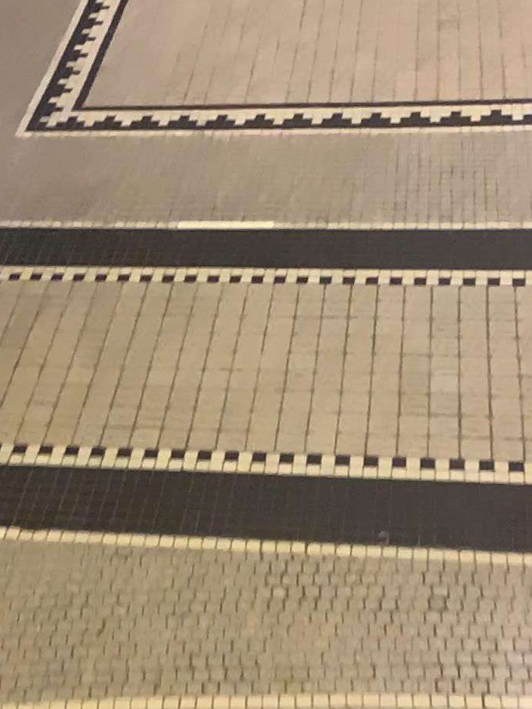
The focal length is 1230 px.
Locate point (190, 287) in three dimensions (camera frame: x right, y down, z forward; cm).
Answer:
(-13, -11, 210)

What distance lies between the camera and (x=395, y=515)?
1688 mm

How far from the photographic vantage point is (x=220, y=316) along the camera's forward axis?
2.03 meters

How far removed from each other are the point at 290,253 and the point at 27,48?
1039 mm

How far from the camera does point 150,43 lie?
2793 millimetres

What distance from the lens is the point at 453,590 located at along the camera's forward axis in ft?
5.18

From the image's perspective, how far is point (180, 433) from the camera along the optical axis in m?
1.82

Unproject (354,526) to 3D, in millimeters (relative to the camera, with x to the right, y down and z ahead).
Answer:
(120, 234, 1683)

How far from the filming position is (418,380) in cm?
187

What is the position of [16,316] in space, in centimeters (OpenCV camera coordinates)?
(-42, -6, 207)

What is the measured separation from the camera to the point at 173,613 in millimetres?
1575

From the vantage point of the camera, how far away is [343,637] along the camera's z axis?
1.53 meters

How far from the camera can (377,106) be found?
98.7 inches
